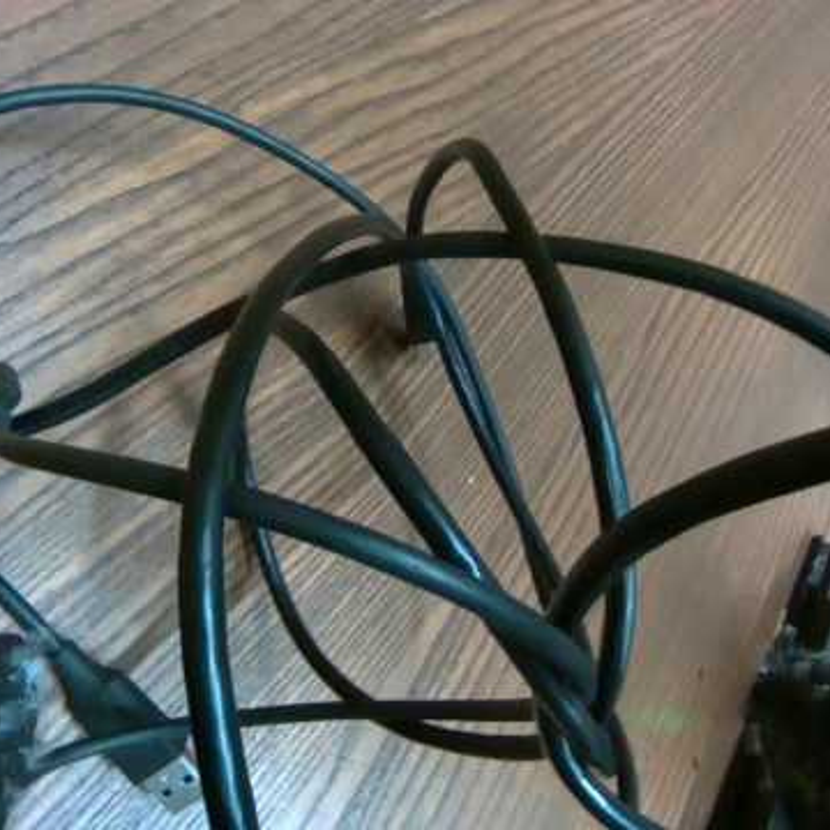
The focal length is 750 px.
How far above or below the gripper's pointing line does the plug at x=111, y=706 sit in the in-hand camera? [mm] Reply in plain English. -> Relative to where the jaws point in the wrist view, the plug at x=111, y=706 is 64 mm down.
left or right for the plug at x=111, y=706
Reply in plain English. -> Horizontally, the plug at x=111, y=706 is offset from the gripper to the left.
